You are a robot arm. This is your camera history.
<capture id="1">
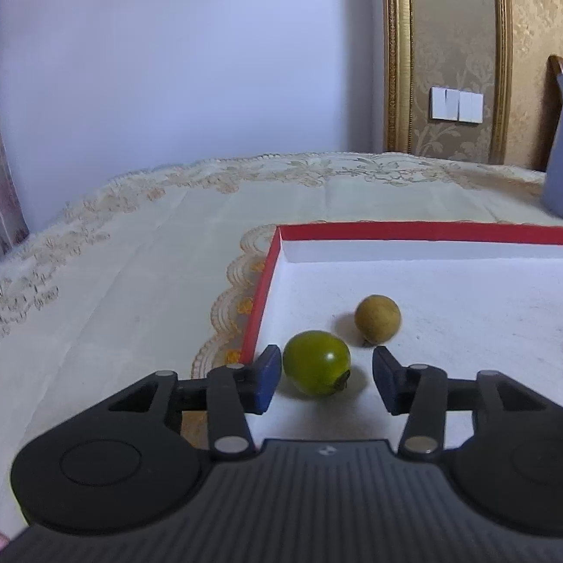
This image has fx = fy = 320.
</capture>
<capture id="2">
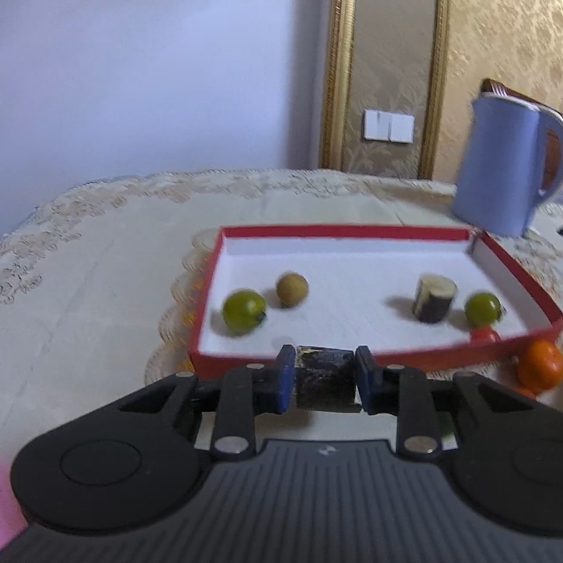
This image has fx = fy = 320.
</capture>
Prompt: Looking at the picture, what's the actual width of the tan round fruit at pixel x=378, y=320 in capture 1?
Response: Approximately 2.7 cm.

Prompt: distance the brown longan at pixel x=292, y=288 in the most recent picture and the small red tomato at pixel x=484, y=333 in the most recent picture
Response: Approximately 15.9 cm.

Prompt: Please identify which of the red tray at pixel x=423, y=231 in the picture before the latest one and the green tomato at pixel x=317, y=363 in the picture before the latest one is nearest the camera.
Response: the green tomato

